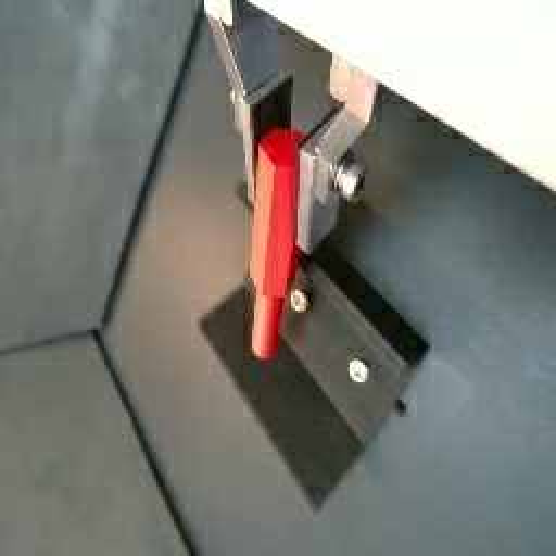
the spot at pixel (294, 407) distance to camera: 20.9 cm
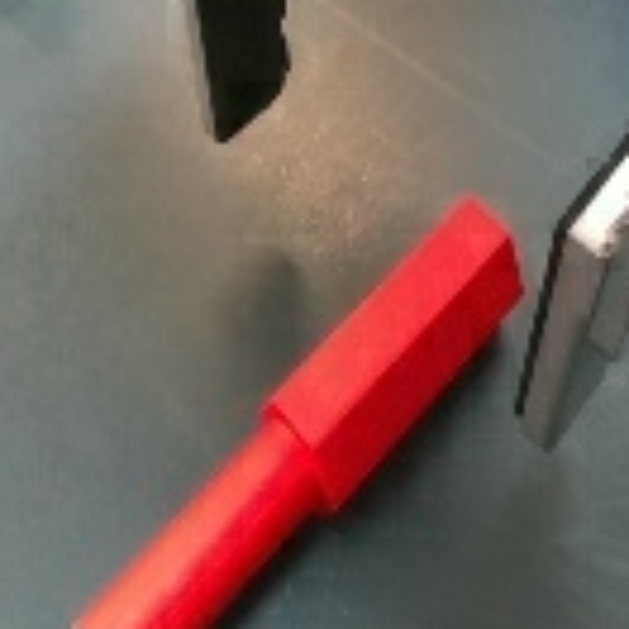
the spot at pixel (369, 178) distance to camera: 19.0 cm
